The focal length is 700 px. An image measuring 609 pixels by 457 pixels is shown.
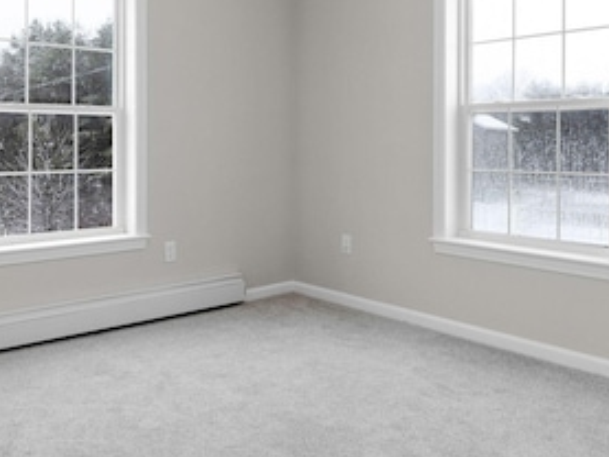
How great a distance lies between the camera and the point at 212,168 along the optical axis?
4.68 metres

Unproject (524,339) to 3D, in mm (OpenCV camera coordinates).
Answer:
(1150, 569, 3892)

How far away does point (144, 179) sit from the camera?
4.30 metres

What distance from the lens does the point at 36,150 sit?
12.9 feet

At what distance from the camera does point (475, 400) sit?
10.5 ft

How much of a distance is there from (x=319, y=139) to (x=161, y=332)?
1738 millimetres

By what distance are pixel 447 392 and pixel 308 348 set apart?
88 centimetres

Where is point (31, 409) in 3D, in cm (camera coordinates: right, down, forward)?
(-115, 75, 299)

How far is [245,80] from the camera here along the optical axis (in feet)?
15.7

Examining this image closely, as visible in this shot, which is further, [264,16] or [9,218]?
[264,16]

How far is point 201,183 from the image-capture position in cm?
463

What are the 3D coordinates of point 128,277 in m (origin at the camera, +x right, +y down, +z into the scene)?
(-1.09, 0.29, 4.31)

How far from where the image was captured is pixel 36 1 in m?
3.84

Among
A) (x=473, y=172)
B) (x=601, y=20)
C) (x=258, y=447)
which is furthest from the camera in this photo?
(x=473, y=172)

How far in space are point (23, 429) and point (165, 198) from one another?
76.0 inches

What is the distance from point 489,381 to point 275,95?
2.50m

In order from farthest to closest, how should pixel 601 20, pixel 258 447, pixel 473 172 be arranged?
1. pixel 473 172
2. pixel 601 20
3. pixel 258 447

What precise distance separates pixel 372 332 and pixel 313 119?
5.23 feet

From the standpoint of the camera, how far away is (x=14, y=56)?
378 cm

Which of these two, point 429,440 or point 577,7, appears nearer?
point 429,440

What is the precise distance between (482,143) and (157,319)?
7.32ft

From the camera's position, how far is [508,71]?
13.0 feet

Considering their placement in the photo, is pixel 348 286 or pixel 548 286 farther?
pixel 348 286
